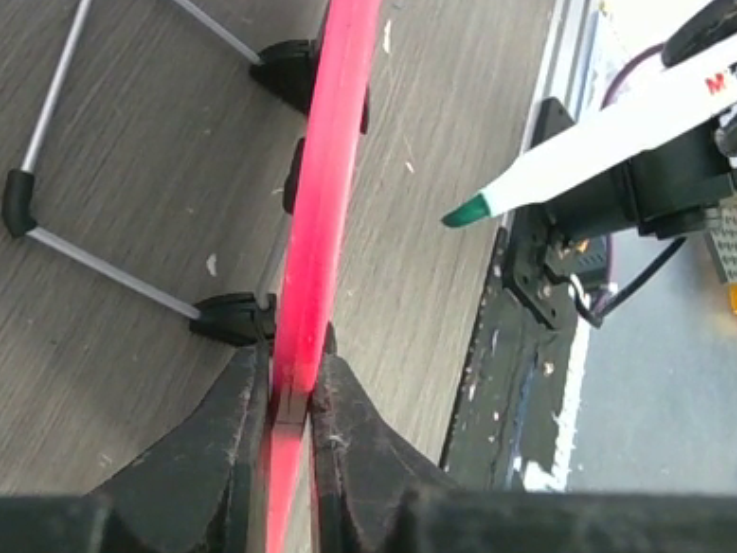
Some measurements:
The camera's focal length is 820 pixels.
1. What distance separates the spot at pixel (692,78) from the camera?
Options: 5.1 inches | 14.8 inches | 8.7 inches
5.1 inches
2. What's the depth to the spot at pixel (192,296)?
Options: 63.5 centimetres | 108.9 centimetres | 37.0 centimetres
37.0 centimetres
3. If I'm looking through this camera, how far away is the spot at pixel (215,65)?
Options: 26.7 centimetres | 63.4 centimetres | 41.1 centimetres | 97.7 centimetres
41.1 centimetres
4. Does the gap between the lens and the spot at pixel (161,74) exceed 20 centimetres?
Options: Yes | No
Yes
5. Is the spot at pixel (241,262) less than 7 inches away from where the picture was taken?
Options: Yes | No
No
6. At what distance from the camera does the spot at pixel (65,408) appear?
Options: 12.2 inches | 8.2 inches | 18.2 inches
12.2 inches
